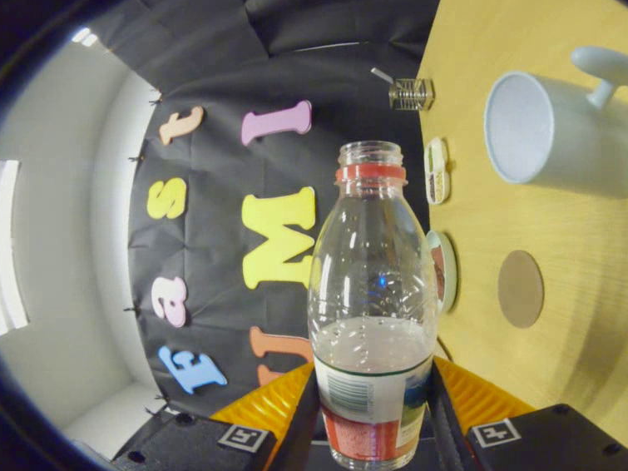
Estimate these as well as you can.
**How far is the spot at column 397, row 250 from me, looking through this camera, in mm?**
The spot at column 397, row 250 appears at a camera distance of 98 millimeters.

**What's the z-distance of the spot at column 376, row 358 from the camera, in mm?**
Seen from the camera, the spot at column 376, row 358 lies at a depth of 92 millimeters.

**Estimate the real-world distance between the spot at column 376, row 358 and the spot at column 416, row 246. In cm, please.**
The estimated distance from the spot at column 416, row 246 to the spot at column 376, row 358 is 5.4 centimeters.

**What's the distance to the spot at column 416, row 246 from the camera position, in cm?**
The camera is separated from the spot at column 416, row 246 by 10.1 centimeters.

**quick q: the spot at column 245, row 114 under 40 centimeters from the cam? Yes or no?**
no

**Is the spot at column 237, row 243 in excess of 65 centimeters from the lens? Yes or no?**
yes

